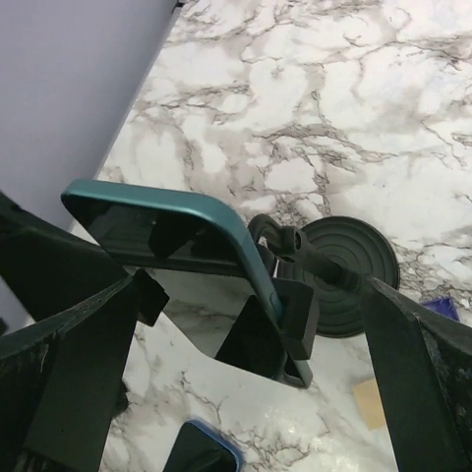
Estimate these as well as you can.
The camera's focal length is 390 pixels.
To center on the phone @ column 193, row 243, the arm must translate left.
